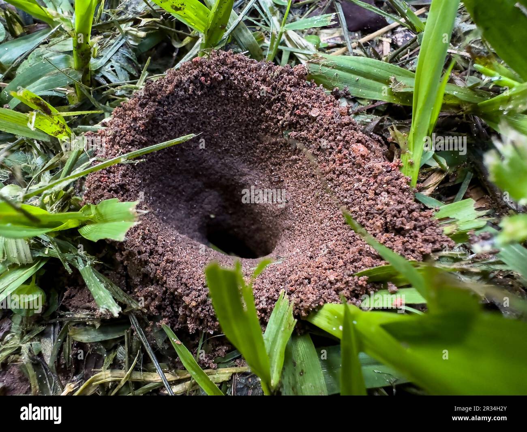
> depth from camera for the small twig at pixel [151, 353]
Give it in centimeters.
about 11.0 centimeters
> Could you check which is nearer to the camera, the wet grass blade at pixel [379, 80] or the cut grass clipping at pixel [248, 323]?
the cut grass clipping
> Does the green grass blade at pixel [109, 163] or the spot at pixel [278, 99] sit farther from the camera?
the spot at pixel [278, 99]
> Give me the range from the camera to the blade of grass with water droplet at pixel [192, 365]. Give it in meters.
about 0.103 meters
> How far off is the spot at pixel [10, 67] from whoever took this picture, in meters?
about 0.139 meters
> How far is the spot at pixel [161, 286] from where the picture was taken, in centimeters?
about 11.3 centimeters
